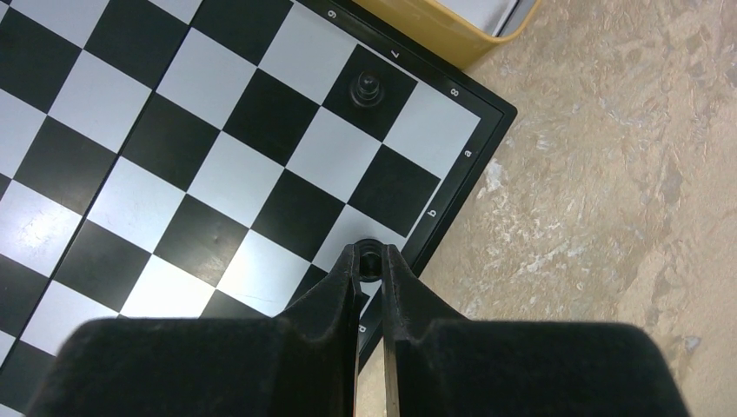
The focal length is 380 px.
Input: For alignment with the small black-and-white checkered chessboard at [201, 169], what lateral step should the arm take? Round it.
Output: Left by 3in.
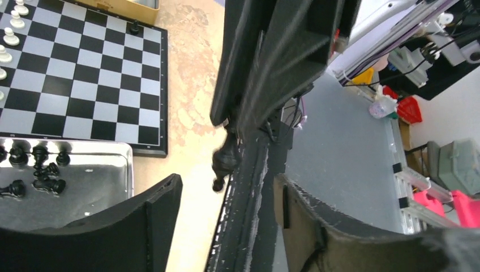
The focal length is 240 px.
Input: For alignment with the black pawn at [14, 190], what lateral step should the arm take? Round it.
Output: Left by 10in.
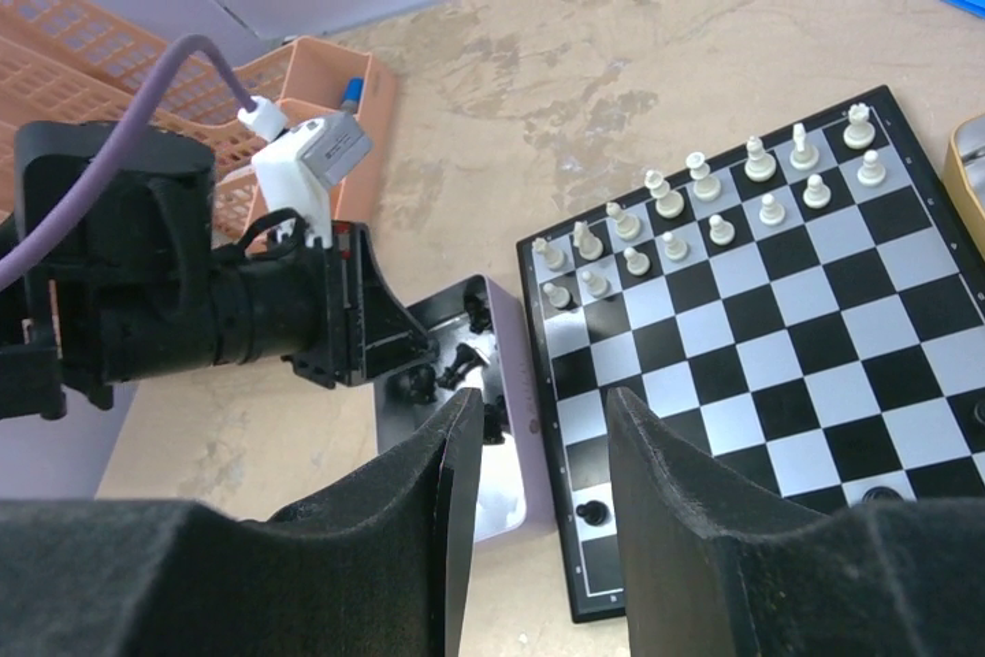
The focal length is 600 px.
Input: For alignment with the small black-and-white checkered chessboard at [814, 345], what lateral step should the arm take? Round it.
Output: Right by 6in.
